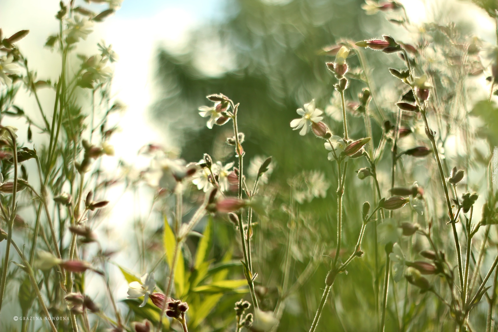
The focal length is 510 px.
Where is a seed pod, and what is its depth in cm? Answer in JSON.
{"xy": [422, 266], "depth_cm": 22.2}
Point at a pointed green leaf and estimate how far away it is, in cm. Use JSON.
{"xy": [204, 244], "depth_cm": 35.7}
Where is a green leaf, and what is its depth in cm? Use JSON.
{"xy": [222, 286], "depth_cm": 30.6}
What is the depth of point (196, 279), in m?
0.328
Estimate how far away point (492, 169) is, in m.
0.256
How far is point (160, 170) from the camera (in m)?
0.202
